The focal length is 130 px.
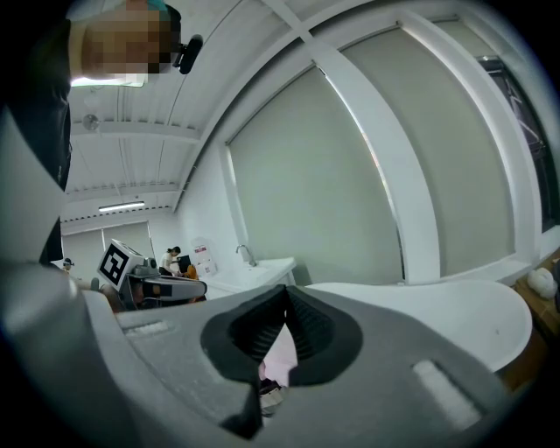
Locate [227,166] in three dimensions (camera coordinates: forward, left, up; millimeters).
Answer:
(1792, 809, 810)

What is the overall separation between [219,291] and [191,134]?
2241mm

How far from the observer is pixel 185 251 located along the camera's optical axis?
3.99m

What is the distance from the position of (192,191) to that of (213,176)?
4.282 feet

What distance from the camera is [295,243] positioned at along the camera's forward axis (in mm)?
1308

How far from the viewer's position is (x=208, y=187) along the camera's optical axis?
203.9 centimetres

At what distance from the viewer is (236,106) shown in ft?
4.55

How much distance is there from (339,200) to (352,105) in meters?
0.74

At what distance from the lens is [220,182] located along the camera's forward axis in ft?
5.80

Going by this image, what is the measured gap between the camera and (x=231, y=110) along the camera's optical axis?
4.817 feet

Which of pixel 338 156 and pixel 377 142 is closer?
pixel 377 142

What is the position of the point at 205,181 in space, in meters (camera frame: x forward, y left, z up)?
(2.120, 1.387, 0.716)

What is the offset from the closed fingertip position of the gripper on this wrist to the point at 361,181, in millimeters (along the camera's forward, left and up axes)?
(788, -604, 356)

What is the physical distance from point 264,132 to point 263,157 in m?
0.31

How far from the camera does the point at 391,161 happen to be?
62.2 centimetres

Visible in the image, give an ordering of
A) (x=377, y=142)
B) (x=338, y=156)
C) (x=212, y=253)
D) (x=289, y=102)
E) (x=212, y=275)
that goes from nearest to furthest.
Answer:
(x=377, y=142), (x=338, y=156), (x=289, y=102), (x=212, y=275), (x=212, y=253)

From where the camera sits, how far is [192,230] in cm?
300.0

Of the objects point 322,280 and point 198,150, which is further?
point 198,150

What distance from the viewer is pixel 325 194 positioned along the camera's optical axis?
3.548 feet

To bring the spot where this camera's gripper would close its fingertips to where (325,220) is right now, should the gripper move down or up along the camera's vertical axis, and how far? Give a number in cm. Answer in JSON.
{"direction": "up", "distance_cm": 6.6}

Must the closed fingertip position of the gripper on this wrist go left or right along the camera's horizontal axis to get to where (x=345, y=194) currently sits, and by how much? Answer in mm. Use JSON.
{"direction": "right", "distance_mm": 501}

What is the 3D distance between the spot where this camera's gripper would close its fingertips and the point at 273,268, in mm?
1192

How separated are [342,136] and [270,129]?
32.87 inches

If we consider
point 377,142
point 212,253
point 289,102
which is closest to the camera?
point 377,142

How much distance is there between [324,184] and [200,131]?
2.09 m

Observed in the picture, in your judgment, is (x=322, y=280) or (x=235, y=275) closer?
(x=322, y=280)

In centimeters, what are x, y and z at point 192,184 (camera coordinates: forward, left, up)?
(260.7, 203.3, 84.6)
